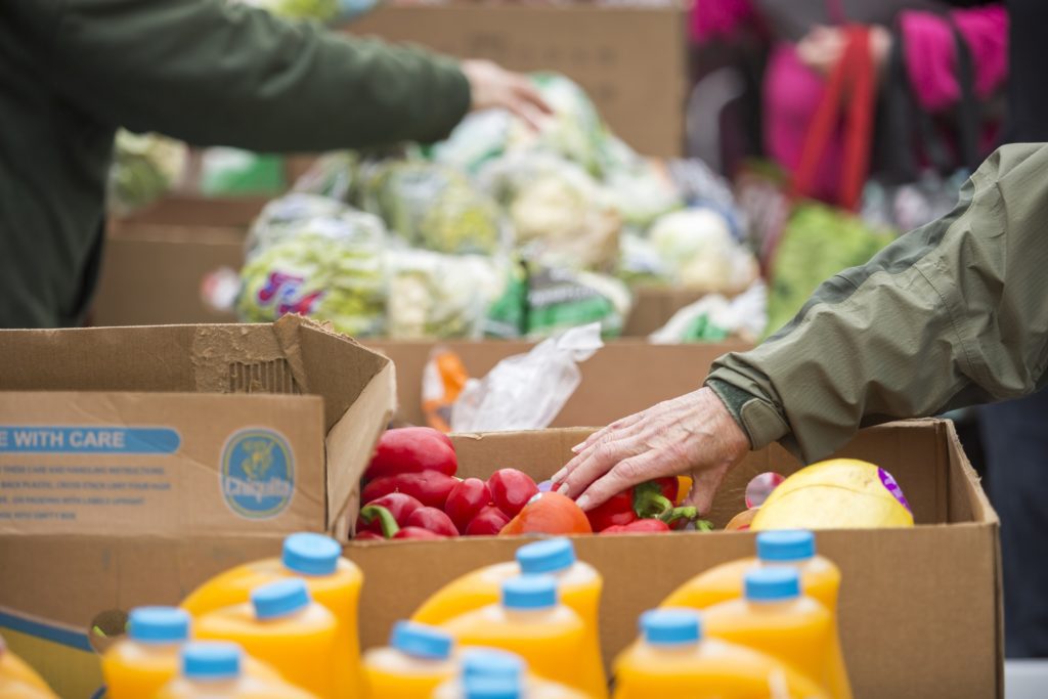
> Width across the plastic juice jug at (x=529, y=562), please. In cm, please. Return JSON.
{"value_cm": 12.1}
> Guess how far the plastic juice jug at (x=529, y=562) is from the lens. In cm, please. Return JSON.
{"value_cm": 150.6}
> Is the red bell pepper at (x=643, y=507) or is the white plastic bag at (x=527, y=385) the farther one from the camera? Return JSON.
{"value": "white plastic bag"}
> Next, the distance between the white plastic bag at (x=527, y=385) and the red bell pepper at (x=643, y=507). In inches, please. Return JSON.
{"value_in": 16.6}
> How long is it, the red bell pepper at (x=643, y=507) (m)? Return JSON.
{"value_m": 0.097}
